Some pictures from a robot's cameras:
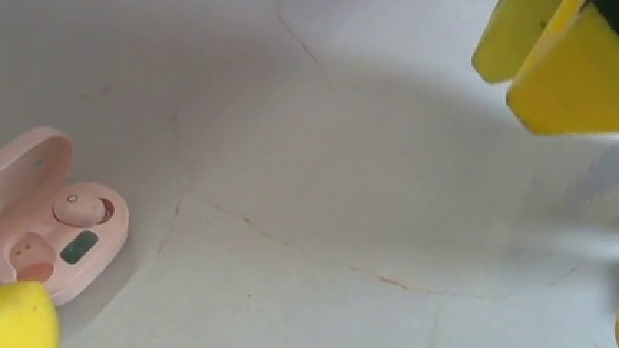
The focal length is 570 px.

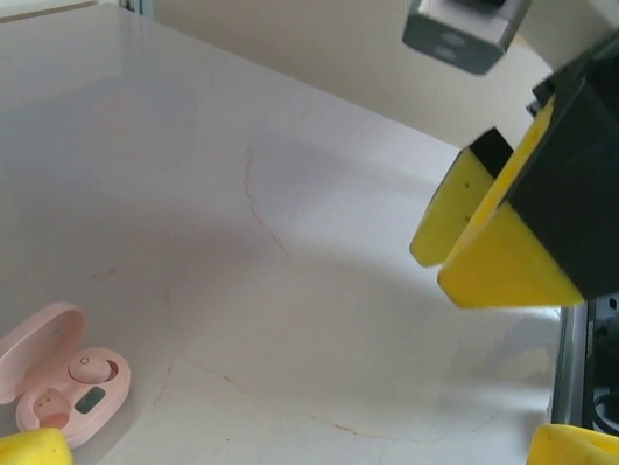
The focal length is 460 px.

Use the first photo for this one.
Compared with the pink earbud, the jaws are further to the right in the image.
